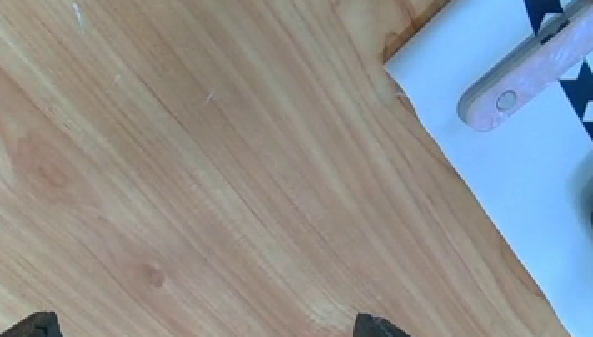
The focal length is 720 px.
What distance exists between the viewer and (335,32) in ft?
0.67

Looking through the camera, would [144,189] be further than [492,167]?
No

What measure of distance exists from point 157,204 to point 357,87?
0.07m

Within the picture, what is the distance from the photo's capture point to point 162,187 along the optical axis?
0.20m

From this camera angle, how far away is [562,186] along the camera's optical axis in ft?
0.82

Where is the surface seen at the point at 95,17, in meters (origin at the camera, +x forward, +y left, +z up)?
(0.179, 0.051, 0.038)

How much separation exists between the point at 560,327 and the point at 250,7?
7.16 inches

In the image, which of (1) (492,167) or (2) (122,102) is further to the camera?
(1) (492,167)

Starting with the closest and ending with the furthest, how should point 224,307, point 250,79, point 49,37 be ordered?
point 49,37 → point 250,79 → point 224,307

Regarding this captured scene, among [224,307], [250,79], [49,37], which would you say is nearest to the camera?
[49,37]

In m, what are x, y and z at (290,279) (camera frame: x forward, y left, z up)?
(0.234, 0.002, -0.036)

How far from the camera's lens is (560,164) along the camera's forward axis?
0.24m

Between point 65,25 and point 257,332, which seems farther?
point 257,332

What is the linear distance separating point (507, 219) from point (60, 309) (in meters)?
0.15

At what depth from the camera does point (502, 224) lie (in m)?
0.25

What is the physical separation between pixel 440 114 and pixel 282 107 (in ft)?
0.16

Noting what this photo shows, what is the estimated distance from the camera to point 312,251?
232 mm

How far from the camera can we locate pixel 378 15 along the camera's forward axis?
206 mm

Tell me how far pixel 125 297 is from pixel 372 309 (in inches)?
3.44

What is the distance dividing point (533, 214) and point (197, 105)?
0.404 feet

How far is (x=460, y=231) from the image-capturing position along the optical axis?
0.25m

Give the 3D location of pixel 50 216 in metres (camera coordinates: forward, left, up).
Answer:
(0.196, 0.070, -0.013)

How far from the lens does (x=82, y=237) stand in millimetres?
202
